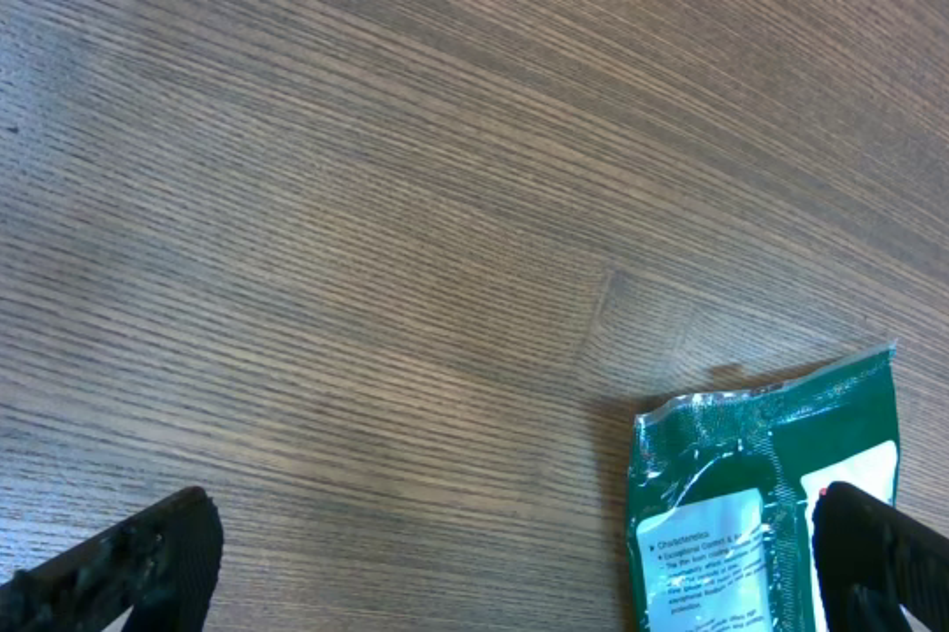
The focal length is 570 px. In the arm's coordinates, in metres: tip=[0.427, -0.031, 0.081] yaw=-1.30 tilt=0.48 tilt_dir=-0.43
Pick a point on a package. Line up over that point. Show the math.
Package: pixel (740, 453)
Spot straight below the gripper: (424, 395)
Gap right in the picture ≈ 0.118 m
Gap up in the picture ≈ -0.029 m
Picture right, in the arm's axes = (cos(yaw), sin(yaw)) = (cos(-1.30), sin(-1.30)) = (0.267, -0.964)
Picture up, in the arm's axes = (-sin(yaw), cos(yaw)) = (0.964, 0.267)
Move = gap right × picture right + gap up × picture up = 0.118 × (0.267, -0.964) + (-0.029) × (0.964, 0.267) = (0.004, -0.121) m
Goal = tip + move = (0.427, -0.031) + (0.004, -0.121) = (0.431, -0.152) m
Distance to move = √(0.004² + (-0.121)²) = 0.121 m
Lined up to begin with (within 0.02 m)? 0.121 ≥ 0.02, so no
